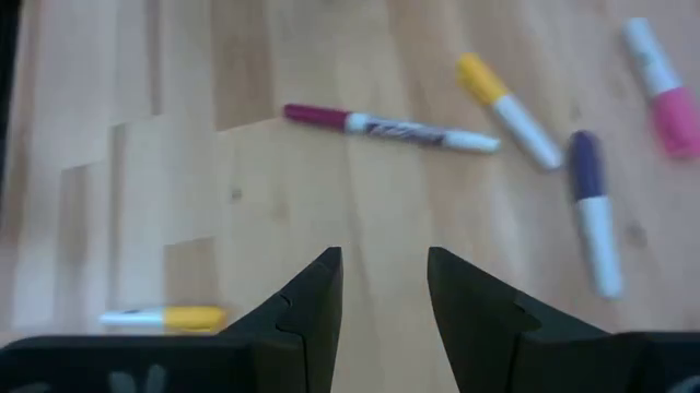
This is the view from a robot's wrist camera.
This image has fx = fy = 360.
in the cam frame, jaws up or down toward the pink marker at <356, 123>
Up
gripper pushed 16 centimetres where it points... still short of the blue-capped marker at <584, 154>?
No
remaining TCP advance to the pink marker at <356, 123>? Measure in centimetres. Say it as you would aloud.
Thirteen centimetres
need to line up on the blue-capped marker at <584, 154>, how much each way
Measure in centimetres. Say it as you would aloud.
Right twelve centimetres, up one centimetre
